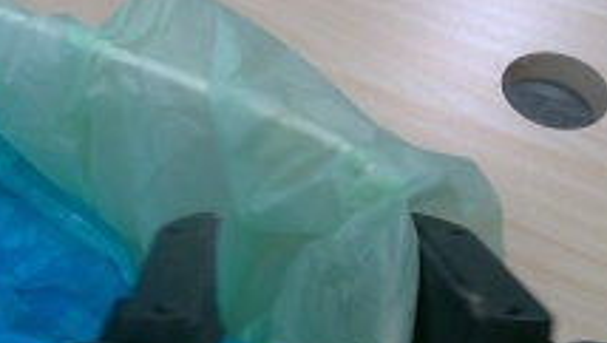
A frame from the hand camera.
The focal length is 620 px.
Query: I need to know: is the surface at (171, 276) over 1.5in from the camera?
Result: Yes.
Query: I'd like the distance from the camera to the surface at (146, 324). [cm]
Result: 6.7cm.
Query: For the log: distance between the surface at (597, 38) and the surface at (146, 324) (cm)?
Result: 32.7cm.
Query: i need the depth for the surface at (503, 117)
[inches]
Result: 11.9in.
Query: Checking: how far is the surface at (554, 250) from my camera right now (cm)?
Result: 26.0cm.
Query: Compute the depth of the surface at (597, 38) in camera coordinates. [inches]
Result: 13.2in.
